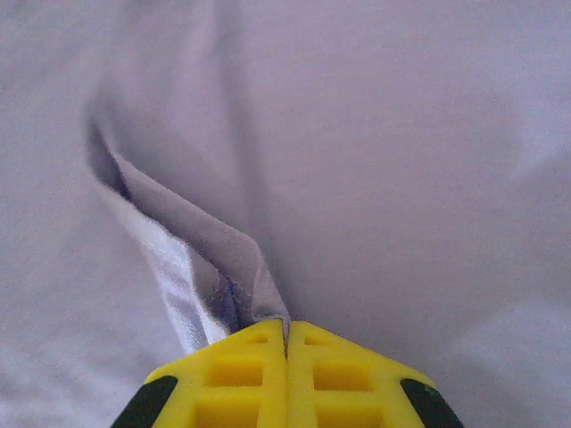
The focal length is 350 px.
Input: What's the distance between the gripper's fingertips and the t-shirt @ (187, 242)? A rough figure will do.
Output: Roughly 47 mm.
